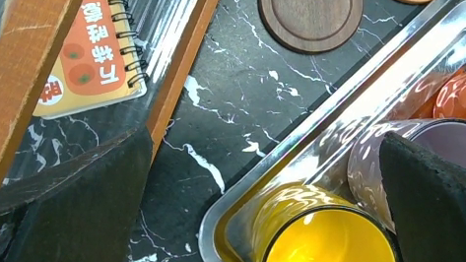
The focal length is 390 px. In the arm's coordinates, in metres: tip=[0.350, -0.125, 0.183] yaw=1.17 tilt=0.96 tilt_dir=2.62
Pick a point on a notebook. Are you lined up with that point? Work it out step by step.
Notebook: at (99, 70)
Spot straight below the gripper: (231, 130)
Error right in the picture ~ -0.099 m
Error up in the picture ~ 0.045 m
Picture right, in the arm's axes = (cos(yaw), sin(yaw)) = (cos(1.17), sin(1.17)) = (0.390, 0.921)
Picture up, in the arm's axes = (-sin(yaw), cos(yaw)) = (-0.921, 0.390)
Move = error right * picture right + error up * picture up = -0.099 * (0.390, 0.921) + 0.045 * (-0.921, 0.390) = (-0.080, -0.074) m
Target = tip + move = (0.350, -0.125) + (-0.080, -0.074) = (0.270, -0.199) m
Length of the move = sqrt((-0.080)**2 + (-0.074)**2) = 0.109 m
Lined up (within 0.02 m)? 0.109 >= 0.02, so no
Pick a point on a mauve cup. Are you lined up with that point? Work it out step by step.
Mauve cup: at (455, 139)
Spot straight below the gripper: (231, 130)
Error right in the picture ~ 0.148 m
Error up in the picture ~ -0.004 m
Picture right, in the arm's axes = (cos(yaw), sin(yaw)) = (cos(1.17), sin(1.17)) = (0.390, 0.921)
Picture up, in the arm's axes = (-sin(yaw), cos(yaw)) = (-0.921, 0.390)
Move = error right * picture right + error up * picture up = 0.148 * (0.390, 0.921) + (-0.004) * (-0.921, 0.390) = (0.061, 0.135) m
Target = tip + move = (0.350, -0.125) + (0.061, 0.135) = (0.411, 0.010) m
Length of the move = sqrt(0.061**2 + 0.135**2) = 0.148 m
Lined up (within 0.02 m)? 0.148 >= 0.02, so no
